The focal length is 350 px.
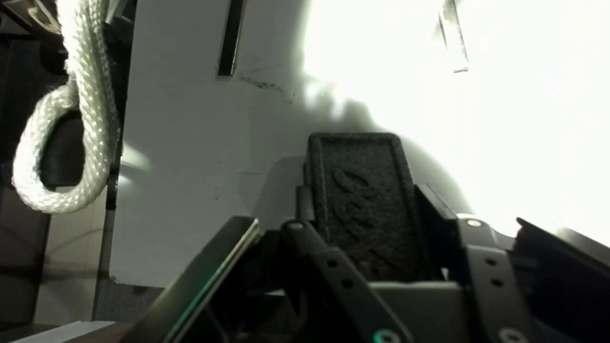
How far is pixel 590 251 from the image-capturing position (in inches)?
4.22

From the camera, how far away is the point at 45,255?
1.263 m

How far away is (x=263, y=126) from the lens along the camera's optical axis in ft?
0.721

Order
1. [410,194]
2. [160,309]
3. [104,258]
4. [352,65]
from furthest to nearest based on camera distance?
[104,258] > [352,65] > [410,194] > [160,309]

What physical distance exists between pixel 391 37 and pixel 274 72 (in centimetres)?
7.7

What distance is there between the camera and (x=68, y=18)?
239 millimetres

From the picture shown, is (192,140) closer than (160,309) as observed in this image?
No

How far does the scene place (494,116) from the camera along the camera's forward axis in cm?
19.9

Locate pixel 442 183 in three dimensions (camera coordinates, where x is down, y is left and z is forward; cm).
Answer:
(0.6, -7.8, 19.8)

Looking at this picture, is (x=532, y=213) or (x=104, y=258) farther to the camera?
(x=104, y=258)

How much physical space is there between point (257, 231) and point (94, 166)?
20.0 centimetres

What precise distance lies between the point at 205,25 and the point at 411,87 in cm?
14.4

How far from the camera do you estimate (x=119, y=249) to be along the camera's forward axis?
22.3 cm

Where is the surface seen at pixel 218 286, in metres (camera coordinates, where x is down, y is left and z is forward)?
(0.030, 0.023, 0.092)

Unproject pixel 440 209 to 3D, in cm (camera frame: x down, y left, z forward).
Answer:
(1.5, -5.4, 13.9)

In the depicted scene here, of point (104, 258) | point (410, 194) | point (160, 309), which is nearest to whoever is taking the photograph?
point (160, 309)

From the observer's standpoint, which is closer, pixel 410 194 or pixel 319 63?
pixel 410 194

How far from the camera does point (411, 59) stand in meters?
0.212

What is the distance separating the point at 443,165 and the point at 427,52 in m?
0.070

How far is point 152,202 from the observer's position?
224 millimetres

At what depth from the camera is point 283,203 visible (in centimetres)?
21.0

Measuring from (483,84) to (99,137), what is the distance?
0.261m

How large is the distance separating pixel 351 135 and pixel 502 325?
0.392ft
